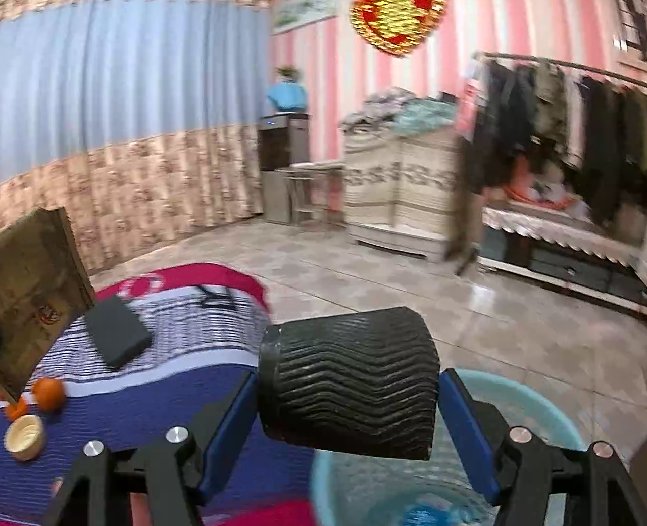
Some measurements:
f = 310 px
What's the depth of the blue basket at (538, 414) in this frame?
About 238mm

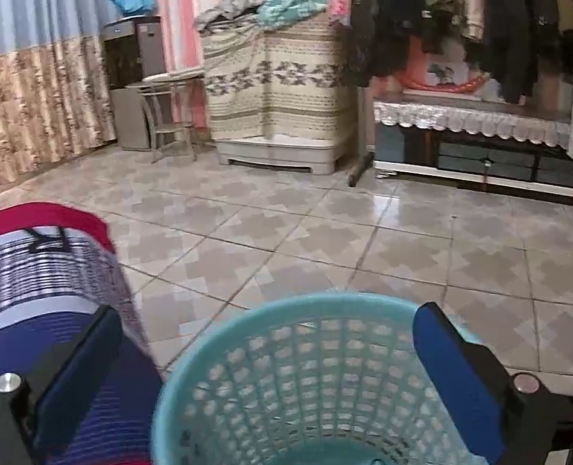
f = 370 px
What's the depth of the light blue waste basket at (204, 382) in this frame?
About 276mm

